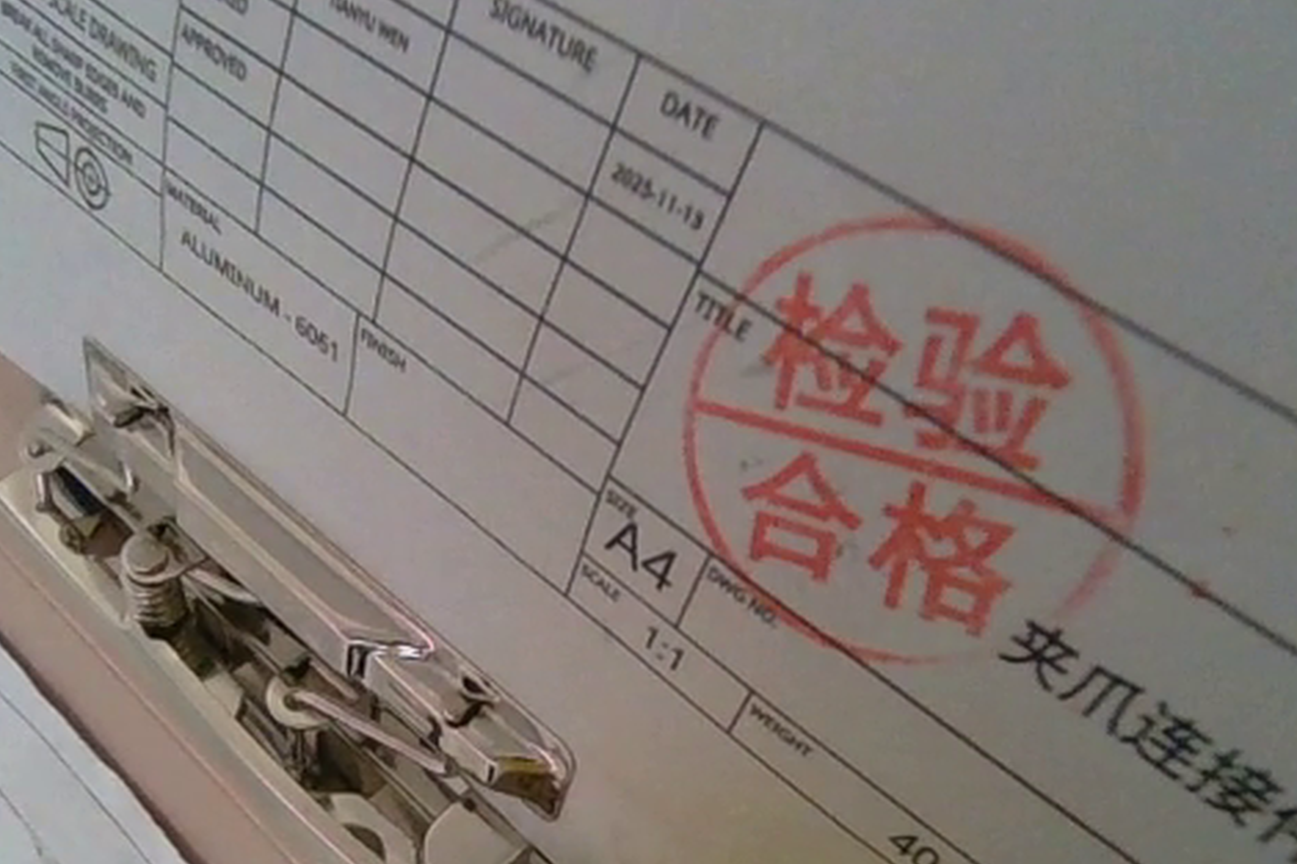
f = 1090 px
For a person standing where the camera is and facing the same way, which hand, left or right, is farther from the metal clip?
right

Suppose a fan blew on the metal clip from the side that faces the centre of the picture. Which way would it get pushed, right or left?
left

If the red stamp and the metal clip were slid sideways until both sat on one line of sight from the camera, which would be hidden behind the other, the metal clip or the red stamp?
the metal clip

